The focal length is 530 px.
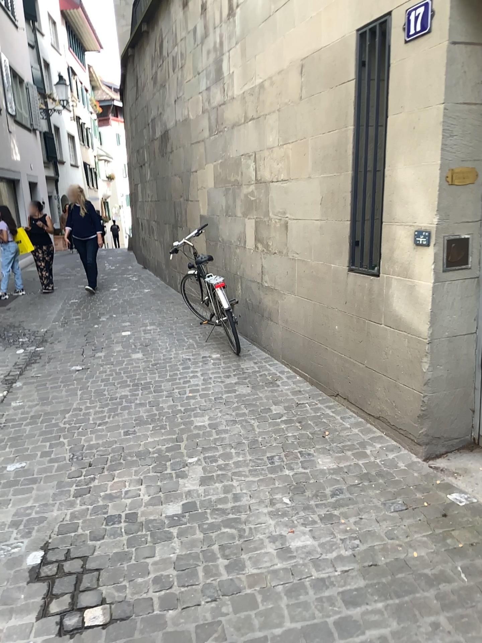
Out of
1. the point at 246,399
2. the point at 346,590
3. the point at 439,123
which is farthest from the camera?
the point at 246,399

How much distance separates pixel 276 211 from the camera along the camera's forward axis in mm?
4398

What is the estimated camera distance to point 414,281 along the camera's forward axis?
288 cm

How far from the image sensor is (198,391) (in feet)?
13.3

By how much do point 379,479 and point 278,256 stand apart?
2204mm

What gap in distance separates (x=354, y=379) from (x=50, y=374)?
272 centimetres

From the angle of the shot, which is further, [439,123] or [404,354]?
[404,354]

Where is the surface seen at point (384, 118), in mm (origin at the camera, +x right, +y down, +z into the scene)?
(844, -1149, 3123)

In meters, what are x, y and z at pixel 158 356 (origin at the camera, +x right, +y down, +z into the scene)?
(-0.76, 0.39, 4.95)

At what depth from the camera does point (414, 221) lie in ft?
9.21

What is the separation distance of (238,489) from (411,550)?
897 mm

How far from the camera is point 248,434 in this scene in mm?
3326

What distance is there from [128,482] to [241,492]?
639 mm

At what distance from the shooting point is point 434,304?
279 cm

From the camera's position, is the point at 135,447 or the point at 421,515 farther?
the point at 135,447

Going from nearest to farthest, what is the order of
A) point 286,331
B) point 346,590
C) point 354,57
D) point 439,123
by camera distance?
point 346,590 < point 439,123 < point 354,57 < point 286,331

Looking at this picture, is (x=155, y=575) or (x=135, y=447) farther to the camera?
(x=135, y=447)

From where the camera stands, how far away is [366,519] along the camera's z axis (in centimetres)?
241

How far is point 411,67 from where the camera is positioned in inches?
106

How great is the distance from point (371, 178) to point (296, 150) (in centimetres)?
79

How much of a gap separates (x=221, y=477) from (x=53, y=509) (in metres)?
0.87

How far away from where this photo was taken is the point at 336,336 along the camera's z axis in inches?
145

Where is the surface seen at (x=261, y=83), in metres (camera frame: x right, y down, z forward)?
(0.18, -1.96, 4.51)
